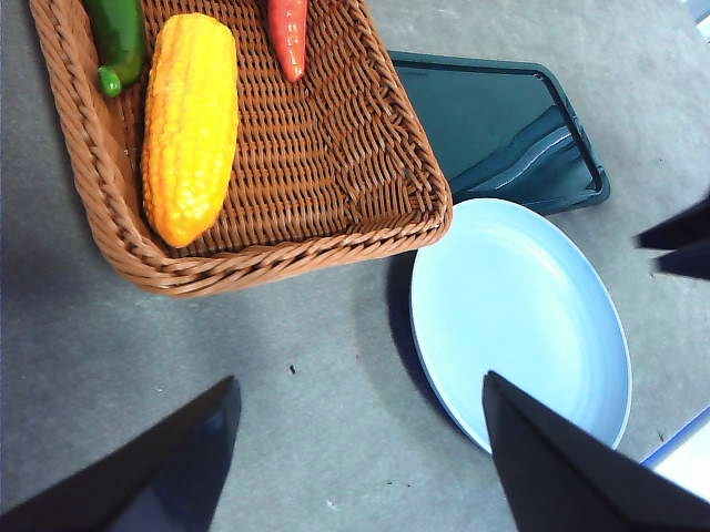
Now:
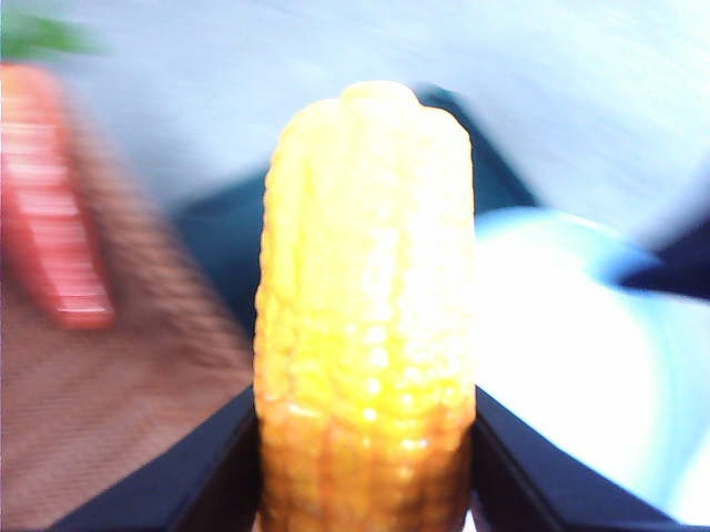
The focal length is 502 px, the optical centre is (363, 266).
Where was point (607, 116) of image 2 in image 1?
[665, 158]
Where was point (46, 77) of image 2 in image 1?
out of view
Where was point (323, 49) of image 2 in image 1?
[472, 15]
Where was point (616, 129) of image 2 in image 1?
[670, 169]
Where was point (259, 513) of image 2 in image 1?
on the gripper
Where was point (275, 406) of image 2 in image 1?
moved
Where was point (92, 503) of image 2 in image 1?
on the gripper
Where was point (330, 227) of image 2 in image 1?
out of view
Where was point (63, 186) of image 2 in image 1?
out of view
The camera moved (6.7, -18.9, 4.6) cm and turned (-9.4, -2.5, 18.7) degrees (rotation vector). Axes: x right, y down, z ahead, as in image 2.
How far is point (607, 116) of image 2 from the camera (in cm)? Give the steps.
In image 1: (665, 158)
Lens distortion: small
Without the rotation = (665, 158) rotated by (9.4, 2.5, -18.7) degrees = (647, -42)
Disparity in y = -42 - 116 = -158 px
Pixels from centre = -42 - 266 = -308 px
Depth = (focal length * move down - pixels from centre * move ahead) / disparity = (502 * (-18.9) - (-308) * 4.6) / (-158) = (-9487.8 - (-1416.8)) / (-158) = -8071 / (-158) = 51.1 cm
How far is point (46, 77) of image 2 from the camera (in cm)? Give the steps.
In image 1: out of view, so can't triangulate
Depth ≈ 27.5 cm
